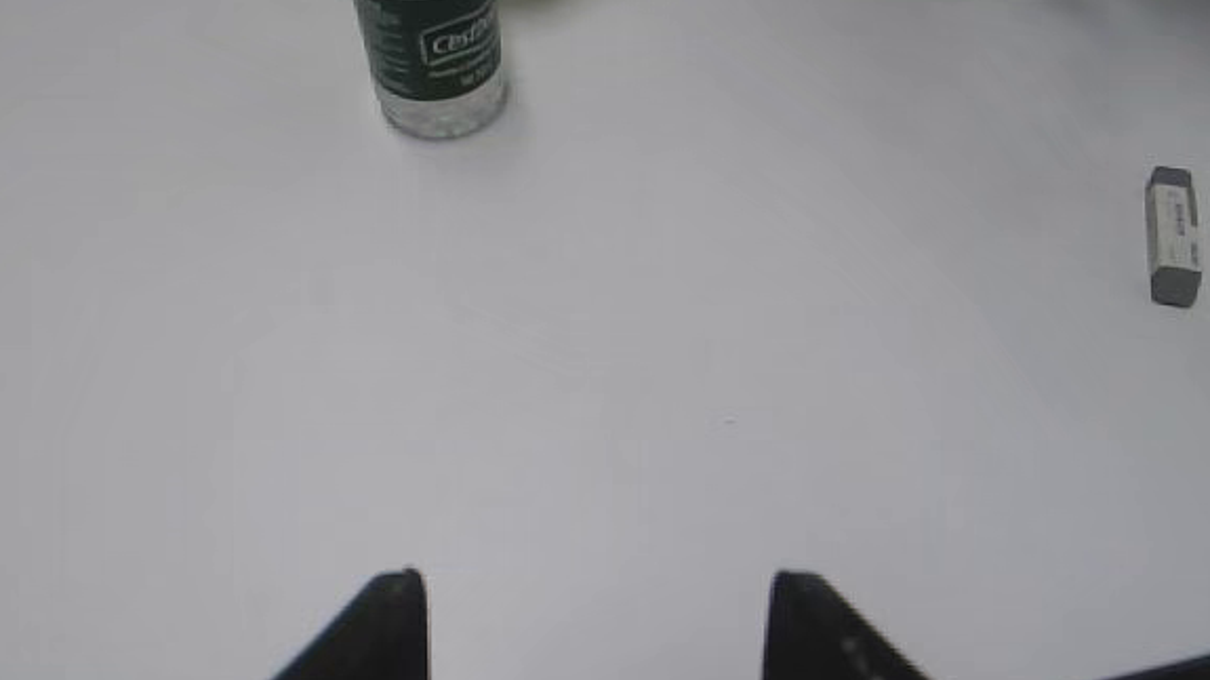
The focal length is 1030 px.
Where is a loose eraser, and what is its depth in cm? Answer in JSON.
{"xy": [1175, 236], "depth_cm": 41.8}
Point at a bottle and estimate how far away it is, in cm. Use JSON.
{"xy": [428, 28], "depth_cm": 41.1}
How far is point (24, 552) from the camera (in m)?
0.360
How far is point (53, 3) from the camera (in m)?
0.516
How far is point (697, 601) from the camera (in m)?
0.349
